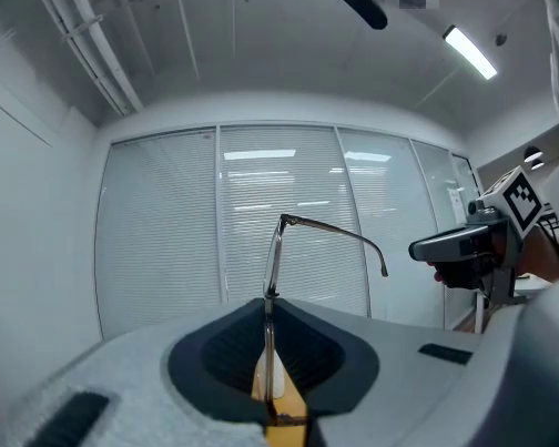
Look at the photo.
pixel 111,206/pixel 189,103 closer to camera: pixel 111,206
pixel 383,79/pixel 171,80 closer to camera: pixel 171,80
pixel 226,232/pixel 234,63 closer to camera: pixel 226,232
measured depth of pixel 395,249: 1.3 m
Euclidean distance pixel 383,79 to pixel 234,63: 2.1 m
